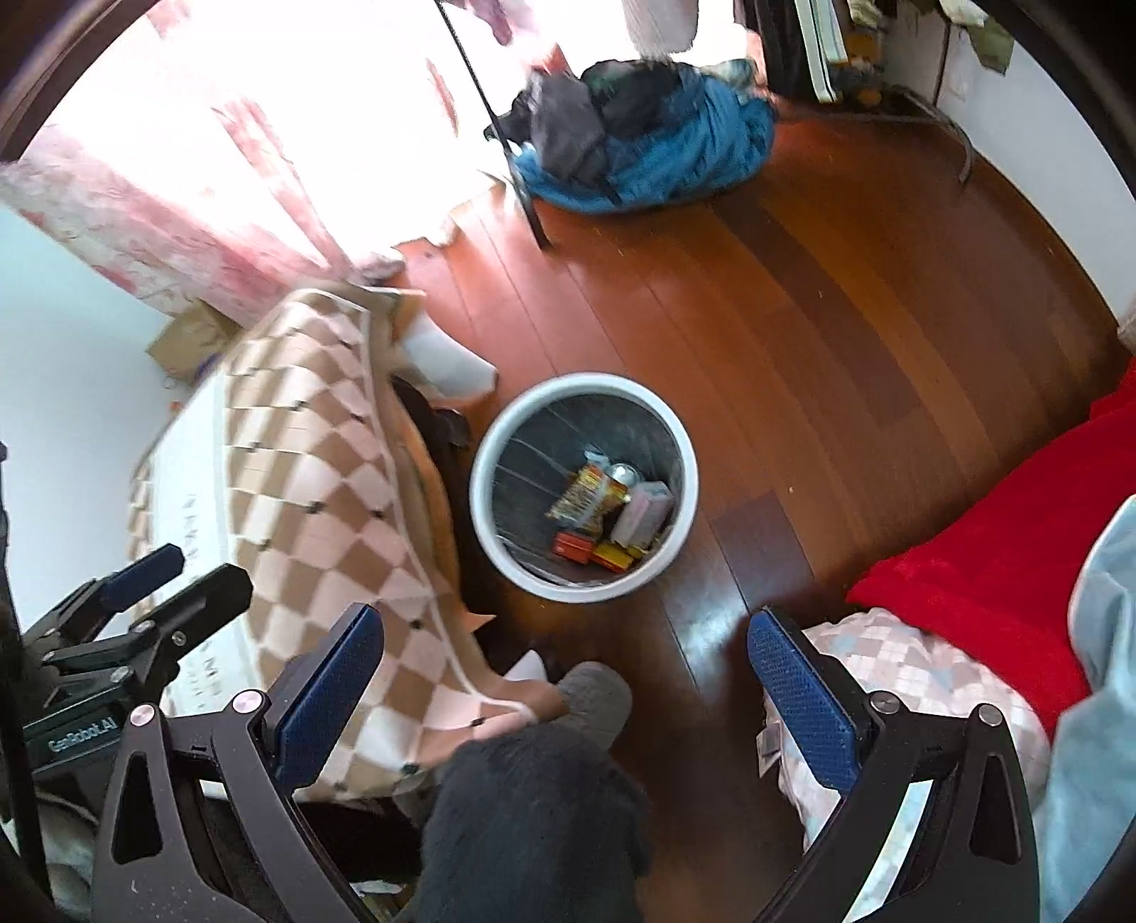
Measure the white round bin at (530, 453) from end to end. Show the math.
Actual span ≈ 25.4 cm
Edges: (584, 373), (584, 602)
Span in the image = 602 - 373 = 229 px
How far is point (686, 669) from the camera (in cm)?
62.8
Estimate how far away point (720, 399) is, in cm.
72.1
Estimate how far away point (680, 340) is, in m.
0.768
